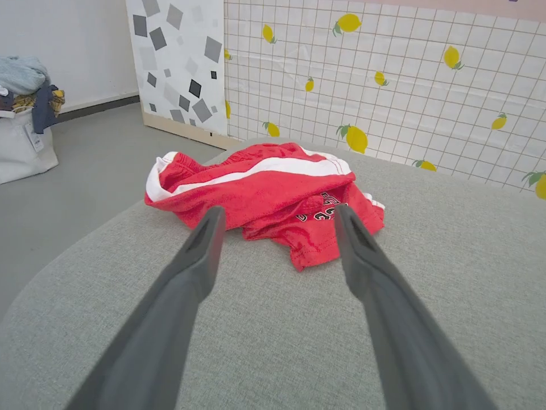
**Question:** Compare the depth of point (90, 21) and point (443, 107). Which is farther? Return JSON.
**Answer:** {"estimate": "point (90, 21)"}

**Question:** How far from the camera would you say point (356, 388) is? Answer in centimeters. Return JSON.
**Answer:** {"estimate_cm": 18.9}

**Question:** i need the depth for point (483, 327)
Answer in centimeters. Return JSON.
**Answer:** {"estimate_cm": 22.1}

